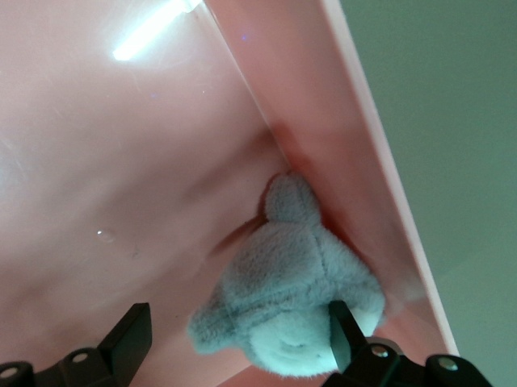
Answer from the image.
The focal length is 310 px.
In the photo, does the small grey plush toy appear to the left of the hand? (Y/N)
N
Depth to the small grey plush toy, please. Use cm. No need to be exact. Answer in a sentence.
It's roughly 14 cm from the lens.
